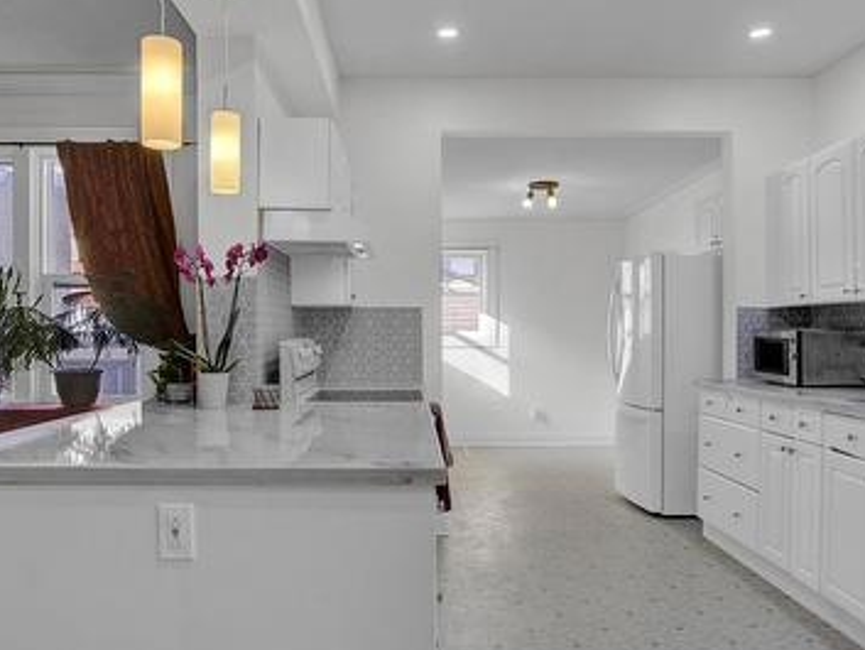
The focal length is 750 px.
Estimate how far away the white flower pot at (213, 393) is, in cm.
267.4
